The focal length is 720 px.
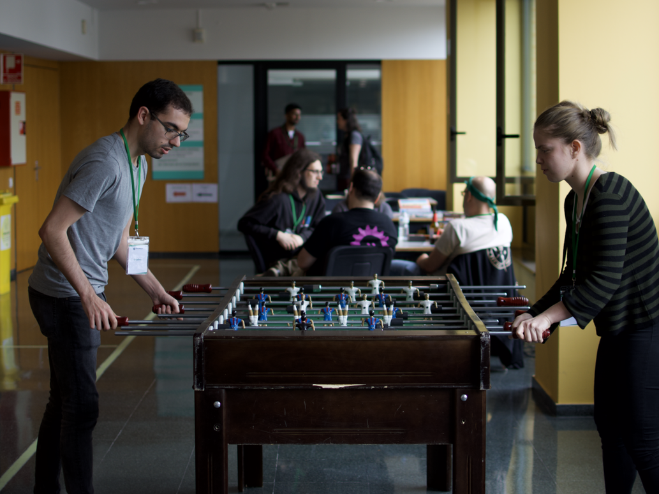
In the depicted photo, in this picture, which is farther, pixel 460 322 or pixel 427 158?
pixel 427 158

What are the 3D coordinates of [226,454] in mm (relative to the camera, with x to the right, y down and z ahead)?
(-285, 579, 2031)

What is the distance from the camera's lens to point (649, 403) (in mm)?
2036

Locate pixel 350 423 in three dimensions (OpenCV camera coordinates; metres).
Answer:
(0.06, 0.49, 2.01)

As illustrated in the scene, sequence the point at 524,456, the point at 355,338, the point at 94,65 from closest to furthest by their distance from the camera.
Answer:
the point at 355,338, the point at 524,456, the point at 94,65

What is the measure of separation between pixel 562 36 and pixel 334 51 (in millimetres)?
5921

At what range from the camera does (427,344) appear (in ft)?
6.49

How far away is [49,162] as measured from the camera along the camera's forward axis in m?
8.88

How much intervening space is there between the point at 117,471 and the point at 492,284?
7.54 ft

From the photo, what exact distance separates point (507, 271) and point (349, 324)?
6.94 feet

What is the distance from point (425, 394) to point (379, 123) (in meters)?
7.48

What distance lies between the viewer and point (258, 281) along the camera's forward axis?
2821 mm

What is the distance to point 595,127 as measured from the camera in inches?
81.3

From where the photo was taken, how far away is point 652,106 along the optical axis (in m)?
3.41

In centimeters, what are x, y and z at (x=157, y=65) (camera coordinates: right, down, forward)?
(-214, -226, 914)

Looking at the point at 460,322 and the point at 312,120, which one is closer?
the point at 460,322

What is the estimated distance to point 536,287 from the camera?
156 inches

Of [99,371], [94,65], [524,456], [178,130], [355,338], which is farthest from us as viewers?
[94,65]

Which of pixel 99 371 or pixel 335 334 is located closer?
pixel 335 334

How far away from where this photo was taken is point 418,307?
2.63 meters

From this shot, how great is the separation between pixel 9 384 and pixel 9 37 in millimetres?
3832

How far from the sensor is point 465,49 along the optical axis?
623cm

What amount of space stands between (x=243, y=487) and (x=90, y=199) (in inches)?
52.5
